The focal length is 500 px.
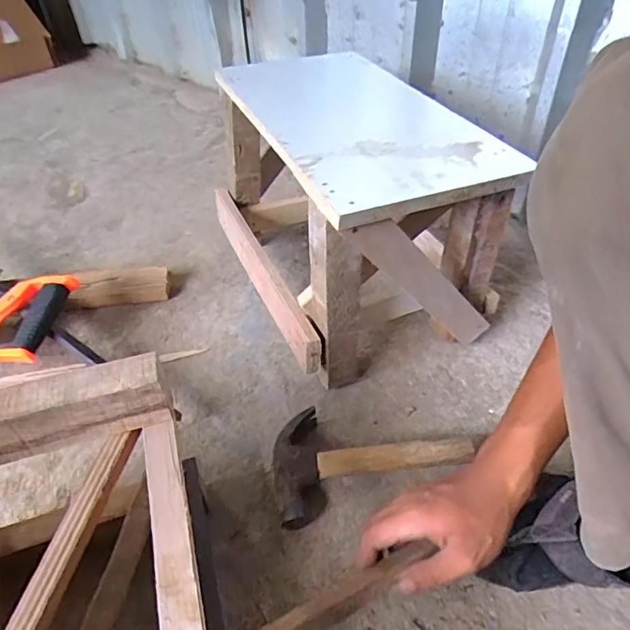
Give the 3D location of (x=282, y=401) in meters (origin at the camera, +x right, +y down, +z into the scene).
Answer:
(-0.041, 0.109, 0.634)

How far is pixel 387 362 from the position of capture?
674 millimetres

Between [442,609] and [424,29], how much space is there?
895mm

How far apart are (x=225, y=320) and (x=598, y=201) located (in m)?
0.586

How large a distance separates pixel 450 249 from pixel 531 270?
23.0cm

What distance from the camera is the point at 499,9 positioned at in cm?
77.9

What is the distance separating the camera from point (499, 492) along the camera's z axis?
0.404 m

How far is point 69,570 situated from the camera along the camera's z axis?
1.111ft

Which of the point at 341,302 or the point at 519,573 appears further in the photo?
the point at 341,302

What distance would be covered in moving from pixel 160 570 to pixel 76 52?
1.497 metres

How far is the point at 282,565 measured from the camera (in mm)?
499

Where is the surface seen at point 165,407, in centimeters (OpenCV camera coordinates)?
(-11.9, 7.4, 40.3)

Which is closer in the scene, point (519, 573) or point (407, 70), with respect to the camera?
point (519, 573)

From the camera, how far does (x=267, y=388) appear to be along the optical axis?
0.649 m

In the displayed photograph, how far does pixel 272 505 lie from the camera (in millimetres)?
539

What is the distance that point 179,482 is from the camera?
0.376 m

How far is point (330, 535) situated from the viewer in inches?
20.30

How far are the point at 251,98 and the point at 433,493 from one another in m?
0.575

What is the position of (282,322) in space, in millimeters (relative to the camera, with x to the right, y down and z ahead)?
(-40, 9, 618)

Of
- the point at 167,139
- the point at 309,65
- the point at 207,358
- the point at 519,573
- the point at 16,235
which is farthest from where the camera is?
the point at 167,139

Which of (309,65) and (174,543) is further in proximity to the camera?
(309,65)

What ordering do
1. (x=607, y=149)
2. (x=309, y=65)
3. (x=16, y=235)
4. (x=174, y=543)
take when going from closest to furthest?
(x=607, y=149) → (x=174, y=543) → (x=309, y=65) → (x=16, y=235)

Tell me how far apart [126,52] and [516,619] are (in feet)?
4.854
